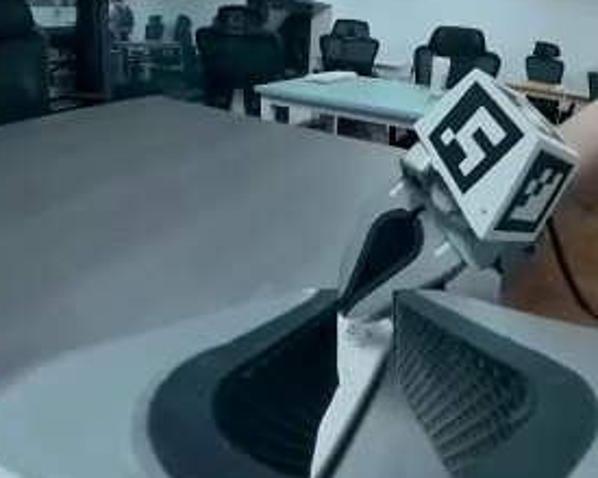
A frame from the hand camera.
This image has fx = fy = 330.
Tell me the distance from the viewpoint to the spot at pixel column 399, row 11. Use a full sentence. The range from the camera to the spot at pixel column 399, row 11 is 2981 mm.
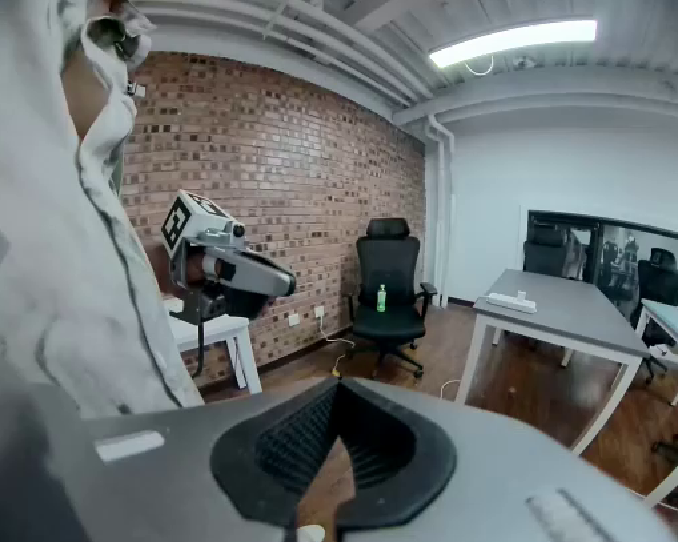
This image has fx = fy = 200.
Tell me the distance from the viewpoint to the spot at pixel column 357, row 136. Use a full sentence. The range from the camera to the spot at pixel column 357, row 136 is 1665 mm.
